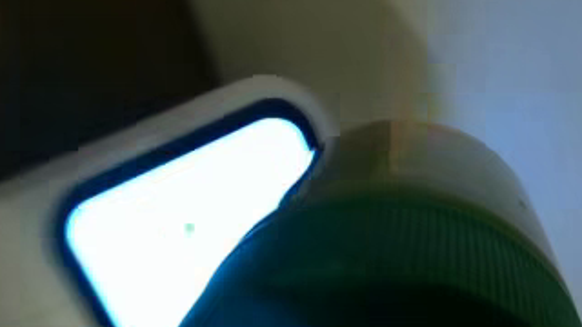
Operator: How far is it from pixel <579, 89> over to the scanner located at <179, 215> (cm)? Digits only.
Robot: 12.3
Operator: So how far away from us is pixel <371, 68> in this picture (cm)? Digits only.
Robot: 21.8
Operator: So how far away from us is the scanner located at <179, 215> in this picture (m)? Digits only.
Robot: 0.179
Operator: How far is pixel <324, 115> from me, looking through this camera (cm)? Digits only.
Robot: 19.7
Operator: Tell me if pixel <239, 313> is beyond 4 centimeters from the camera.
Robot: Yes.
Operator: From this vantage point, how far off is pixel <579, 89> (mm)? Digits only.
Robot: 165
